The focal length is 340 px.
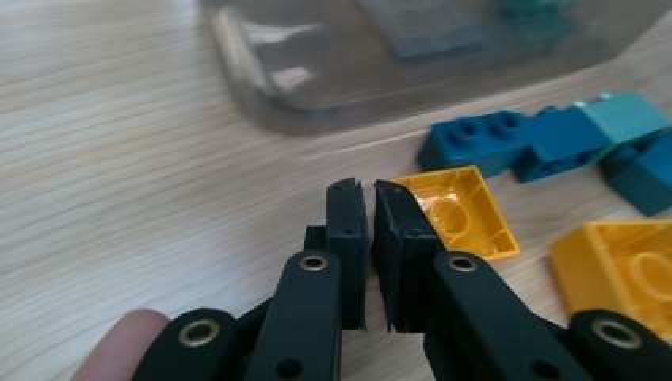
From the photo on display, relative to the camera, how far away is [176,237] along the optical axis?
107 mm

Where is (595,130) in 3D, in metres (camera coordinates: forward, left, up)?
(0.124, -0.095, 0.021)

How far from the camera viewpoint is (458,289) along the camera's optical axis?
6.0 centimetres

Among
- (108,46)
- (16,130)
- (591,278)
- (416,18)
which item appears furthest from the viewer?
(416,18)

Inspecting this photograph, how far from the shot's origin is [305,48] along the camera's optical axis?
15.1cm

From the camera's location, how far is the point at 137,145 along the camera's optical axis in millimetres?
123

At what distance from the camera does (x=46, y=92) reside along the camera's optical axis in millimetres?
131

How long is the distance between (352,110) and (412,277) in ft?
0.266

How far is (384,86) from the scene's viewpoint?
0.145 meters

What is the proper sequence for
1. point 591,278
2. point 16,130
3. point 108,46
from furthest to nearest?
point 108,46
point 16,130
point 591,278

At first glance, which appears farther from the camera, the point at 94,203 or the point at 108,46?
the point at 108,46

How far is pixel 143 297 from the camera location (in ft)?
0.319

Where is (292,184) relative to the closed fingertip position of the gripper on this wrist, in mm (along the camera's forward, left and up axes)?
(8, 25, 8)

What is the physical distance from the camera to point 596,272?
9.3 centimetres

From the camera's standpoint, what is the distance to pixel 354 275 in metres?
0.072

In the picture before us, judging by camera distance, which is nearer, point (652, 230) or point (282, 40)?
point (652, 230)

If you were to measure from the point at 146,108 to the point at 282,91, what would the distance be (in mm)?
53

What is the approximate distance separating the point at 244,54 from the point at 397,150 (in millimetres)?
78

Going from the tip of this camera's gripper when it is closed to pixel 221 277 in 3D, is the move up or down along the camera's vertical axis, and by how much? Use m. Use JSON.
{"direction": "down", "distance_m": 0.019}

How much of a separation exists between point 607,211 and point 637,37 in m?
0.131

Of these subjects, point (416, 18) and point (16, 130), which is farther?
point (416, 18)

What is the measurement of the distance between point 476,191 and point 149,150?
0.366 ft

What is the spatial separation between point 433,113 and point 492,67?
4.5 cm

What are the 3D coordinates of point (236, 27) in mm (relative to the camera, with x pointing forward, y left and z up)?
(158, 45, 75)

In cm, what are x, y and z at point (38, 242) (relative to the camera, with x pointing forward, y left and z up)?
(10.2, 8.9, -1.6)

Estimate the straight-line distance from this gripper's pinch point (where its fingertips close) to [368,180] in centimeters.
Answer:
1.4

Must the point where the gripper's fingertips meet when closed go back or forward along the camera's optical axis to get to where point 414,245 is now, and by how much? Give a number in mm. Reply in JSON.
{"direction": "back", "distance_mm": 42}
